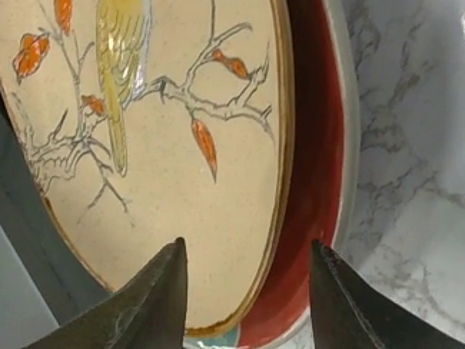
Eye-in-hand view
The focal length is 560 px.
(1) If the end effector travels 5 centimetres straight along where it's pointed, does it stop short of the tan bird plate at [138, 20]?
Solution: Yes
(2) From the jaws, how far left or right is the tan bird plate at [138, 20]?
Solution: Left 3.9 centimetres
